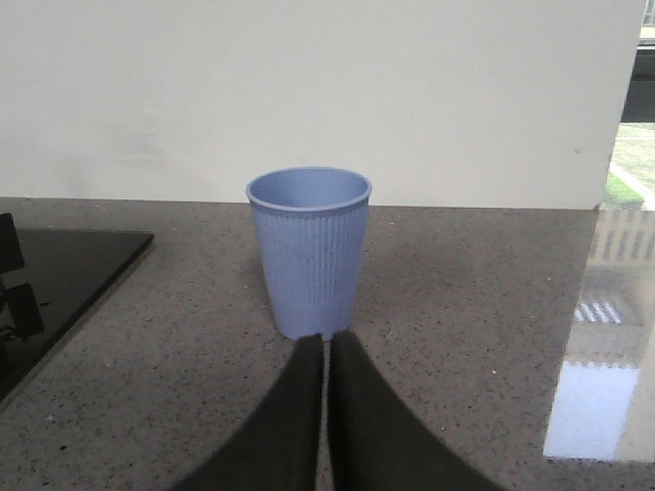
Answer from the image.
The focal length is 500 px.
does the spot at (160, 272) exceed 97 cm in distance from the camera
no

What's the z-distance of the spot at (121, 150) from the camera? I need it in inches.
Roughly 22.7 in from the viewpoint.

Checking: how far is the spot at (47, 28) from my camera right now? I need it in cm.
52.7 cm.

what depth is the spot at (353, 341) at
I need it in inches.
Somewhere near 4.1 in.

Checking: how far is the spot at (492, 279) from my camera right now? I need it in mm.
I'd estimate 429 mm.

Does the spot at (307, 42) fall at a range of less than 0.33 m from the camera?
no

